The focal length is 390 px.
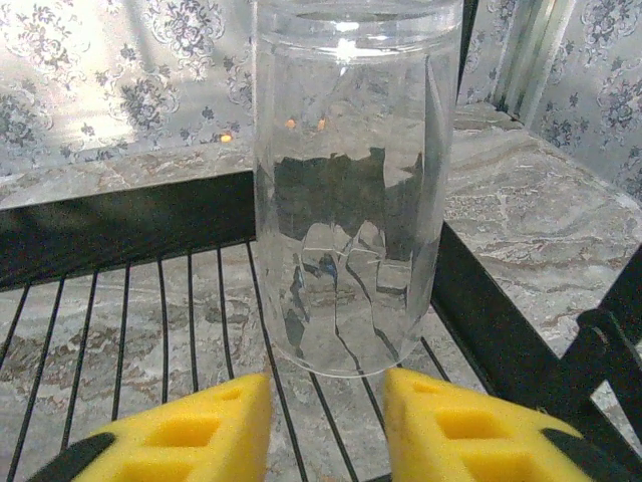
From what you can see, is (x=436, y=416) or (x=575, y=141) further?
(x=575, y=141)

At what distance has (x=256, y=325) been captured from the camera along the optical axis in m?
0.225

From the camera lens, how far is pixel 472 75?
475mm

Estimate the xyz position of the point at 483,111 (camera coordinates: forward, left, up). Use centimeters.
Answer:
(45.1, -18.6, 15.0)

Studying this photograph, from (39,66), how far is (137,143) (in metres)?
0.099

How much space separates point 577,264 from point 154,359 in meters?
0.269

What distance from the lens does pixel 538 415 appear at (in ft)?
0.222

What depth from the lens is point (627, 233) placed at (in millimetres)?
282

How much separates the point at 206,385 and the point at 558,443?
174 millimetres

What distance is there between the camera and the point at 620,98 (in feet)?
1.254

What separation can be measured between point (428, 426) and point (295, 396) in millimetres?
140

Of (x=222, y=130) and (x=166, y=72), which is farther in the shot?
(x=222, y=130)

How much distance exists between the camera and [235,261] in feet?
0.864

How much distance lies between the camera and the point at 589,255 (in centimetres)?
26.5

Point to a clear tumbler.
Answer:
(351, 201)

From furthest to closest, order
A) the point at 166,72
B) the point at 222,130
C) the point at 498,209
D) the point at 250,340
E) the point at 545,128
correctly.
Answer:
the point at 545,128
the point at 222,130
the point at 166,72
the point at 498,209
the point at 250,340

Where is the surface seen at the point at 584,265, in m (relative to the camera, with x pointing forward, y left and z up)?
(0.258, -0.174, -0.016)

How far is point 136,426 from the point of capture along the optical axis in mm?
66
